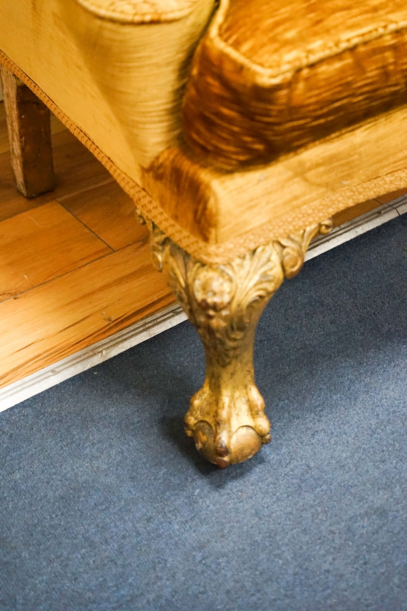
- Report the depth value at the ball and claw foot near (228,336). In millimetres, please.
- 1076 millimetres.
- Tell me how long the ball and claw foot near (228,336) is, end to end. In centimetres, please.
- 24.0 centimetres.
